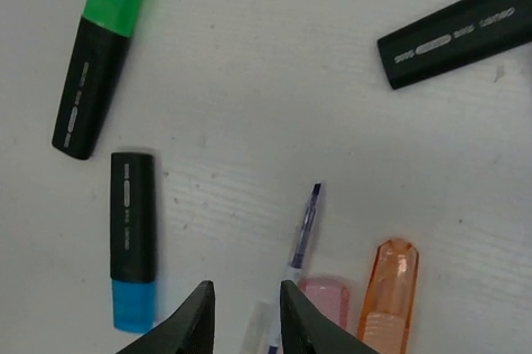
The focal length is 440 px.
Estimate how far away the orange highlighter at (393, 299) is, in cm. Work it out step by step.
Physical span ≈ 2.3 cm
Opposite edges: (366, 295), (412, 303)
Apparent span = √((412 - 366)² + (303 - 295)²) = 47 px
Depth = focal length × physical span / apparent span = 440 × 2.3 / 47 = 21.5 cm
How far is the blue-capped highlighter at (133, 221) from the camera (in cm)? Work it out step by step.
Physical span ≈ 10.4 cm
Opposite edges: (133, 152), (133, 332)
Apparent span = 332 - 152 = 180 px
Depth = focal length × physical span / apparent span = 440 × 10.4 / 180 = 25.4 cm
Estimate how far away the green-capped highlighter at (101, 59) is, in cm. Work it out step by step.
Physical span ≈ 2.5 cm
Opposite edges: (73, 51), (122, 65)
Apparent span = √((122 - 73)² + (65 - 51)²) = 51 px
Depth = focal length × physical span / apparent span = 440 × 2.5 / 51 = 21.6 cm
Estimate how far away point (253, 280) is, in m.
0.247
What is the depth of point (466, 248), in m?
0.213
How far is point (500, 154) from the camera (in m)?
0.200
